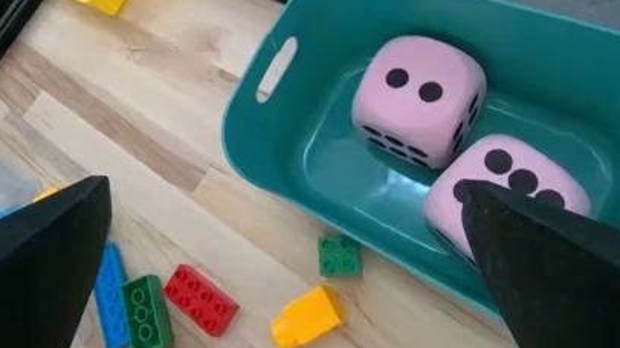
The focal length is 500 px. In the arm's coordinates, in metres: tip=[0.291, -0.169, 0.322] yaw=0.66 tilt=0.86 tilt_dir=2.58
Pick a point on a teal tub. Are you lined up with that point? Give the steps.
Teal tub: pixel (597, 93)
Where the gripper would land if lowered vertically: (414, 303)
Gap right in the picture ≈ 0.146 m
Gap up in the picture ≈ 0.130 m
Picture right, in the arm's axes = (cos(yaw), sin(yaw)) = (cos(0.66), sin(0.66)) = (0.790, 0.613)
Picture up, in the arm's axes = (-sin(yaw), cos(yaw)) = (-0.613, 0.790)
Move = gap right · picture right + gap up · picture up = 0.146 · (0.790, 0.613) + 0.130 · (-0.613, 0.790) = (0.036, 0.192) m
Goal = tip + move = (0.291, -0.169) + (0.036, 0.192) = (0.327, 0.023) m
Length of the move = √(0.036² + 0.192²) = 0.195 m
Lined up (within 0.02 m)? 0.195 ≥ 0.02, so no
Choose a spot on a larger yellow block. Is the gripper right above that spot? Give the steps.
Larger yellow block: pixel (312, 316)
Where the gripper would land if lowered vertically: (414, 303)
Gap right in the picture ≈ -0.076 m
Gap up in the picture ≈ -0.011 m
Picture right, in the arm's axes = (cos(yaw), sin(yaw)) = (cos(0.66), sin(0.66)) = (0.790, 0.613)
Picture up, in the arm's axes = (-sin(yaw), cos(yaw)) = (-0.613, 0.790)
Move = gap right · picture right + gap up · picture up = -0.076 · (0.790, 0.613) + (-0.011) · (-0.613, 0.790) = (-0.053, -0.055) m
Goal = tip + move = (0.291, -0.169) + (-0.053, -0.055) = (0.238, -0.224) m
Length of the move = √((-0.053)² + (-0.055)²) = 0.076 m
Lined up (within 0.02 m)? 0.076 ≥ 0.02, so no
